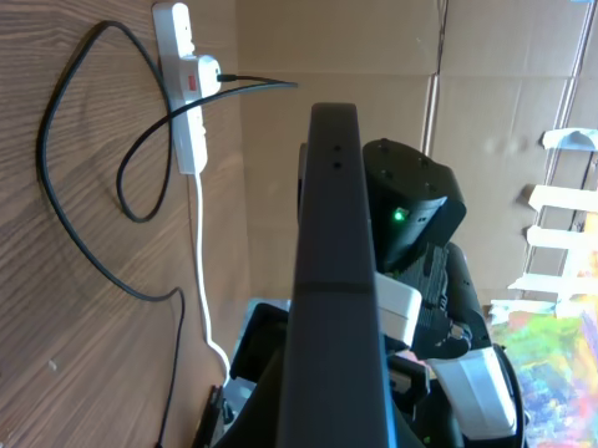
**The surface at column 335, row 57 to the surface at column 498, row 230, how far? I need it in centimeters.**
59.3

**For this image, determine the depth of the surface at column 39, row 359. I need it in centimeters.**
28.2

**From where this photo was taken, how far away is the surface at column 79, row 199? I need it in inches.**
12.8

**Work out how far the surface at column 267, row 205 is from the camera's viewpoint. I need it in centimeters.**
103.9

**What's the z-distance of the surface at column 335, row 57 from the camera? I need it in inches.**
35.0

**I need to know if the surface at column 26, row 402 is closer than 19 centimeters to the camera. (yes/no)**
No.

